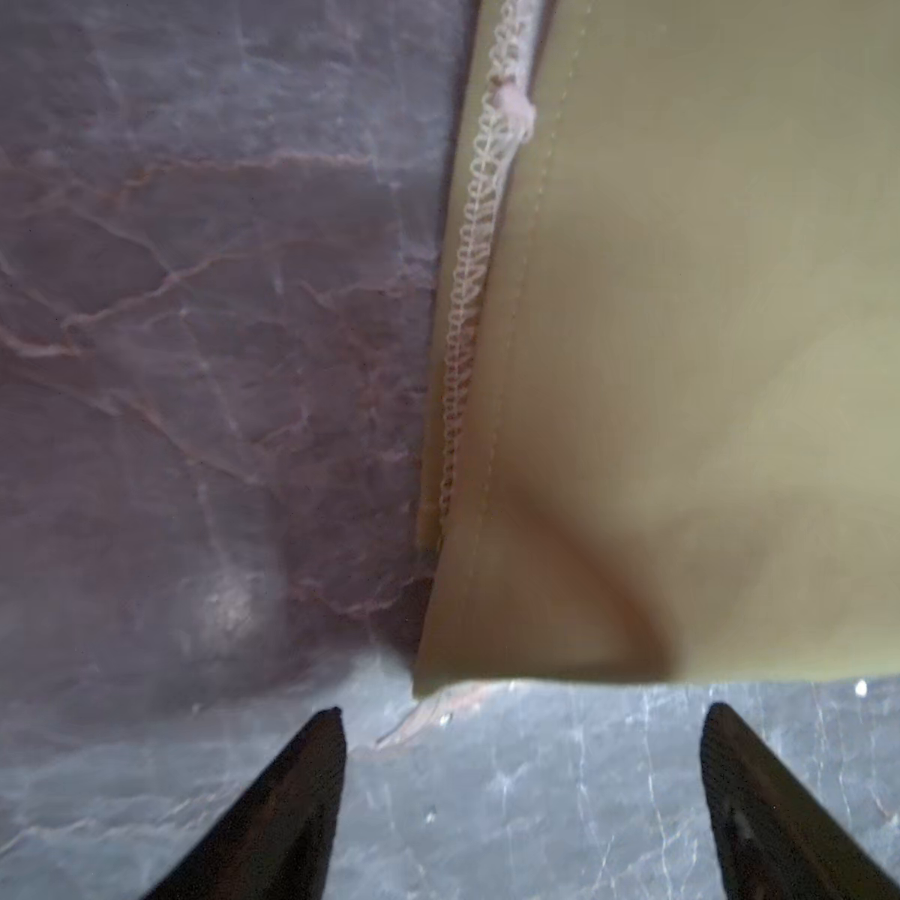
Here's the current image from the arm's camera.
in-plane offset from the gripper's centerline to the cloth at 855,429	78 millimeters right, 39 millimeters up.
end effector to the cloth axial	44 millimeters.
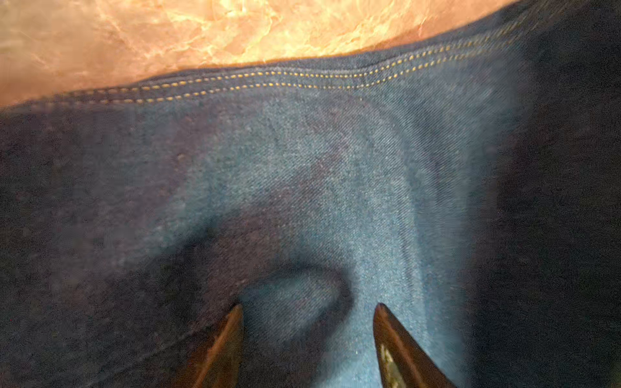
in-plane offset from the gripper's centerline to the denim	56 millimeters right, 42 millimeters up.
end effector to the denim axial	47 millimeters.
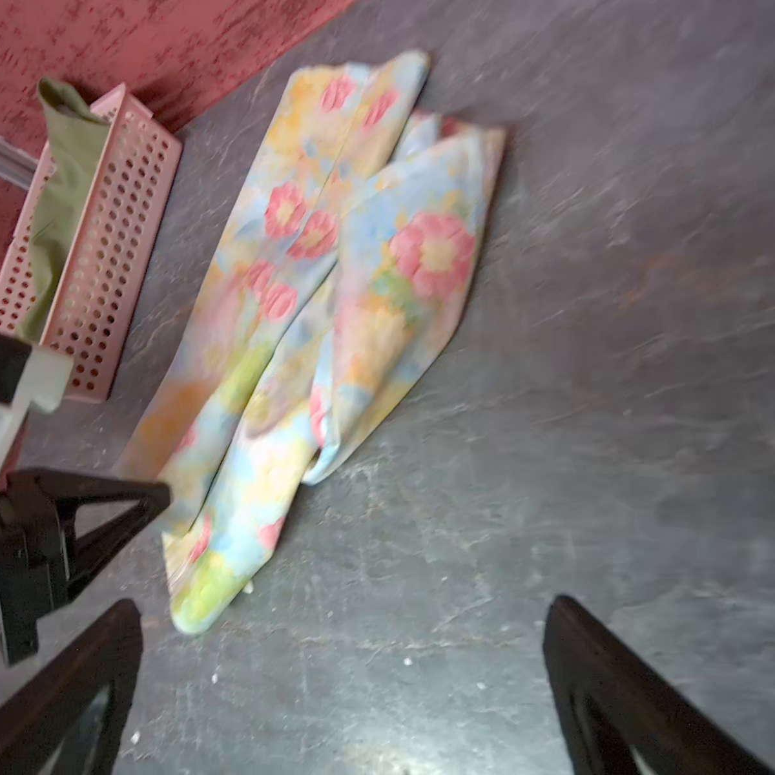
in-plane offset from the gripper's centerline to the cloth at 316,254	11 millimeters left, 20 millimeters up.
end effector to the cloth at 316,254 axial	257 millimeters.
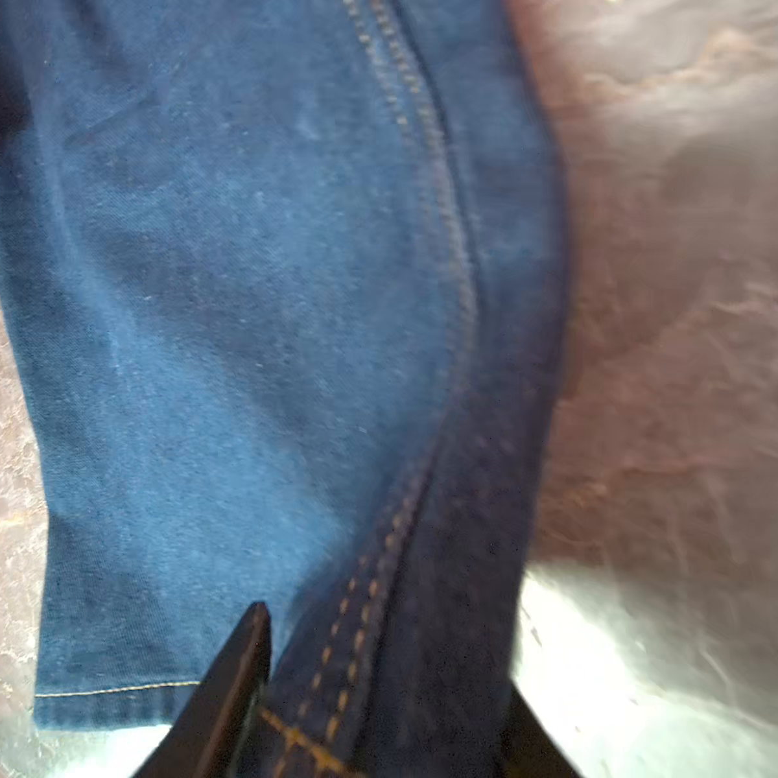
in-plane offset from the gripper's centerline to the denim	19 millimeters left, 78 millimeters up.
end effector to the denim axial	67 millimeters.
